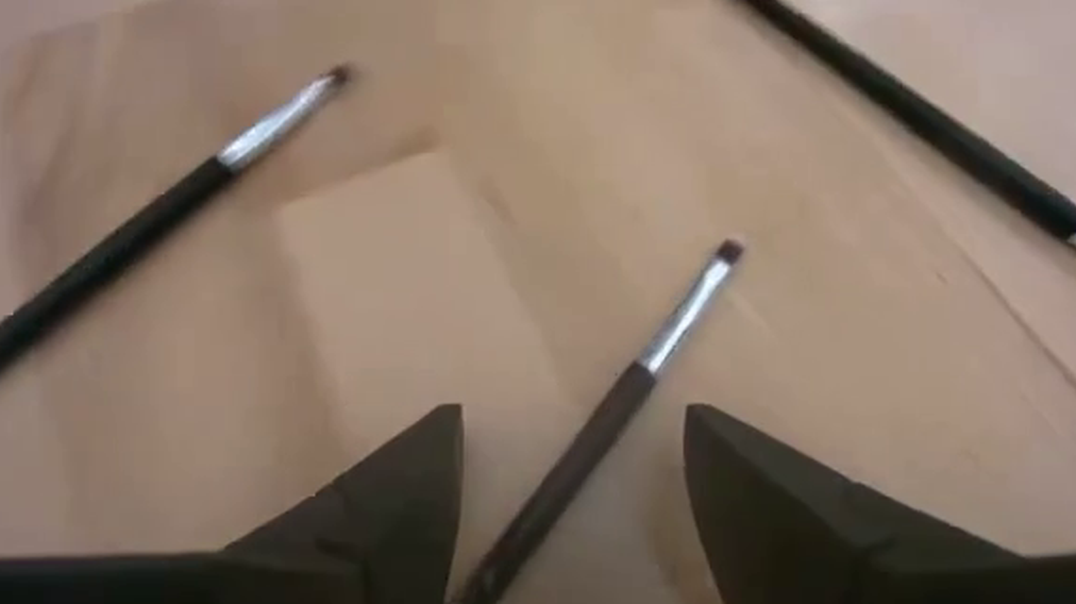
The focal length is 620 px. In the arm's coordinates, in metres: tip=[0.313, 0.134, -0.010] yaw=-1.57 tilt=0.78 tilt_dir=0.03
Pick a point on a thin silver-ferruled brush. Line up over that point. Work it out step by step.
Thin silver-ferruled brush: pixel (631, 387)
Where the gripper would land: (578, 440)
Offset right in the image ≈ 0.011 m
Offset up in the image ≈ 0.010 m
Image right, in the arm's axes = (cos(yaw), sin(yaw)) = (cos(-1.57), sin(-1.57)) = (0.001, -1.000)
Image up, in the arm's axes = (-sin(yaw), cos(yaw)) = (1.000, 0.001)
Move = offset right × image right + offset up × image up = 0.011 × (0.001, -1.000) + 0.010 × (1.000, 0.001) = (0.010, -0.011) m
Target = tip + move = (0.313, 0.134) + (0.010, -0.011) = (0.323, 0.123) m
Distance to move = √(0.010² + (-0.011)²) = 0.015 m
Lined up before moving (within 0.02 m)? 0.015 < 0.02, so yes
